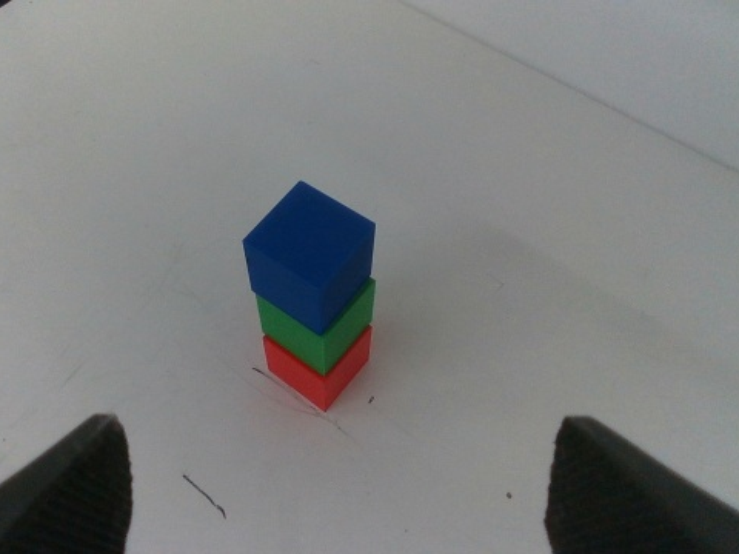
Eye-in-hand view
Operator: Determine if the end effector, advanced 500 mm along its pointing direction, would still be short of the green cube at (316,348).
Robot: no
Operator: From fingertips to the blue cube at (310,240), what's the distance in millimeters? Reply in plain English.
Robot: From the end effector fingertips to the blue cube at (310,240) it is 236 mm.
